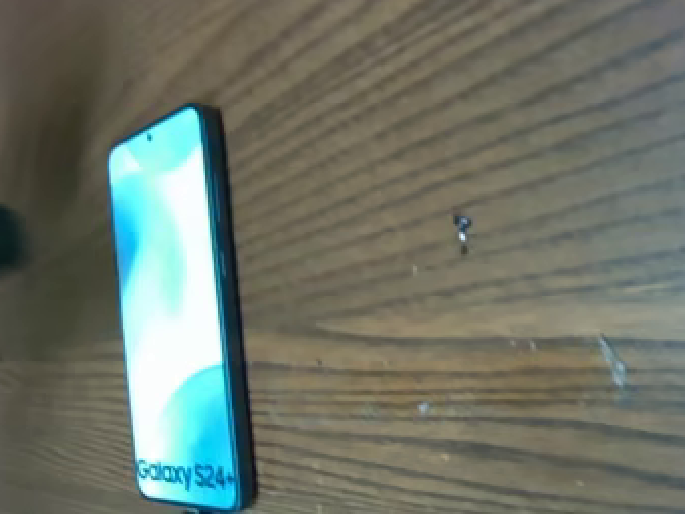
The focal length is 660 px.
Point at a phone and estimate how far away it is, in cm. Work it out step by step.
Pixel: (168, 184)
Endpoints: (162, 120), (197, 507)
Span in the image = √((197 - 162)² + (507 - 120)²) = 389 px
Physical span ≈ 15.7 cm
Depth = focal length × physical span / span in the image = 660 × 15.7 / 389 = 26.6 cm
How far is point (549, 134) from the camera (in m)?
0.169
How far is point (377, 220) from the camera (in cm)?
20.7
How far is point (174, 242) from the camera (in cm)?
26.4
